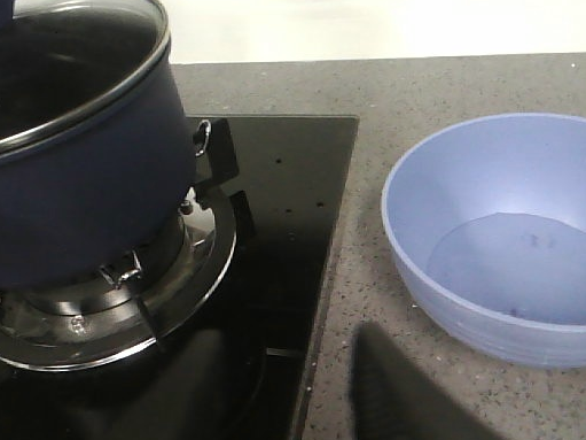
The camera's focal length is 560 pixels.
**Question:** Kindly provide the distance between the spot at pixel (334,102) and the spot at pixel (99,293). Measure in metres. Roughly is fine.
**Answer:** 0.27 metres.

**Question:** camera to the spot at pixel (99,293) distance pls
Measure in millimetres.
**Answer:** 330 millimetres.

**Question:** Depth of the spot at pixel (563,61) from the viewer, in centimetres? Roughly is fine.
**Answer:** 49 centimetres.

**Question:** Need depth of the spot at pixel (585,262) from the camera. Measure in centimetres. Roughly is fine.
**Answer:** 31 centimetres.

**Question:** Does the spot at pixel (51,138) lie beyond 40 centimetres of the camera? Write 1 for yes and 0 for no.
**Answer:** 0

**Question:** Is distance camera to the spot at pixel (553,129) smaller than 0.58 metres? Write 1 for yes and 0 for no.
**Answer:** 1

